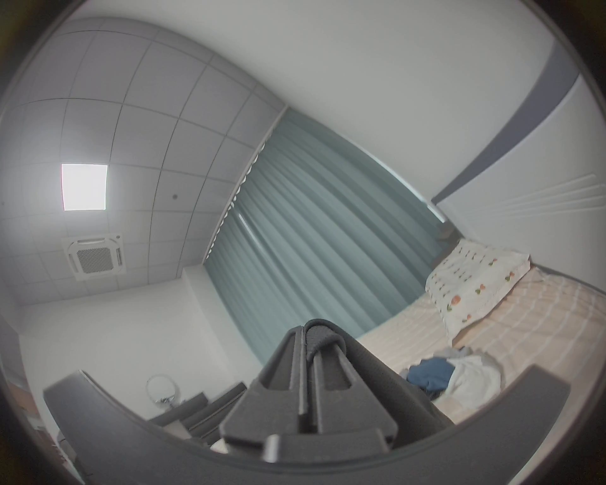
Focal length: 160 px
the spot at pixel (281,141) camera distance: 1.92 metres.
the spot at pixel (404,298) range from camera: 1.34 metres.
closest to lens, the spot at pixel (326,193) or the spot at pixel (375,351): The spot at pixel (375,351).
